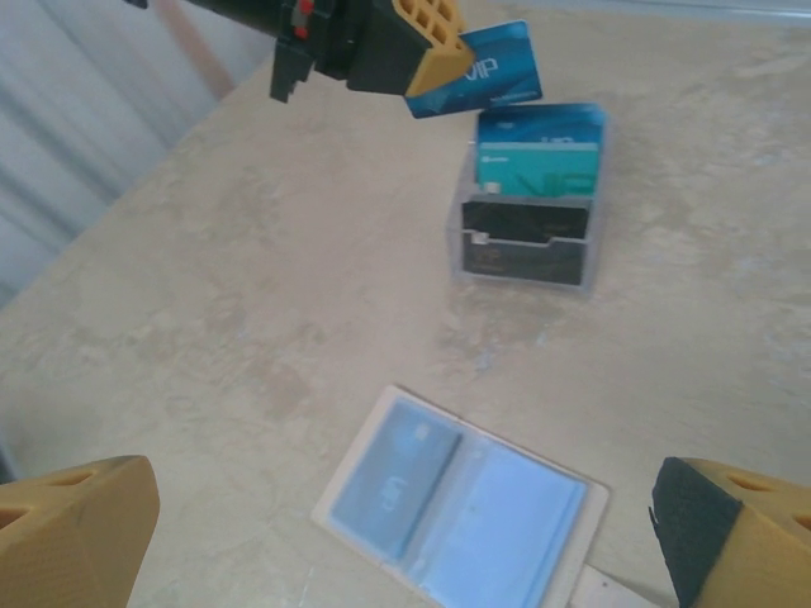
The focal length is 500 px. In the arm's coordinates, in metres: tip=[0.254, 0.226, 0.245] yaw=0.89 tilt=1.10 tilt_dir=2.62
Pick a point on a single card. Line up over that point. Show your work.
Single card: pixel (488, 79)
Where the gripper would land: (531, 590)
Gap right in the image ≈ 0.025 m (as if seen from straight overhead; perspective puts the point's pixel left of the landing spot)
Gap up in the image ≈ 0.244 m
Image right, in the arm's axes = (cos(yaw), sin(yaw)) = (cos(0.89), sin(0.89)) = (0.629, 0.777)
Image up, in the arm's axes = (-sin(yaw), cos(yaw)) = (-0.777, 0.629)
Move = gap right × image right + gap up × image up = 0.025 × (0.629, 0.777) + 0.244 × (-0.777, 0.629) = (-0.174, 0.173) m
Target = tip + move = (0.254, 0.226) + (-0.174, 0.173) = (0.080, 0.399) m
Distance to move = √((-0.174)² + 0.173²) = 0.245 m
Lined up before moving (within 0.02 m)? 0.245 ≥ 0.02, so no
